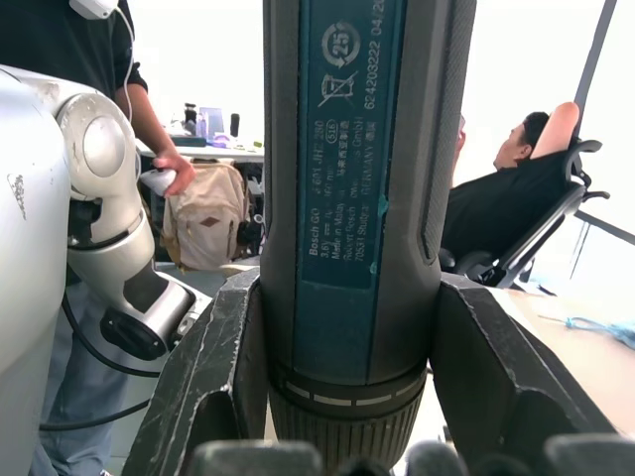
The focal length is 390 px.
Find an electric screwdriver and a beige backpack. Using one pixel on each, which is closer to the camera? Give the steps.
Electric screwdriver: at (364, 74), depth: about 6.0 cm
Beige backpack: at (203, 217), depth: about 124.8 cm
Comparison: 6.0 < 124.8
Closer to the camera: electric screwdriver
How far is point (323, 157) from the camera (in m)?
0.064
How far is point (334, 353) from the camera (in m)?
0.077
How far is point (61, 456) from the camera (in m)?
0.877
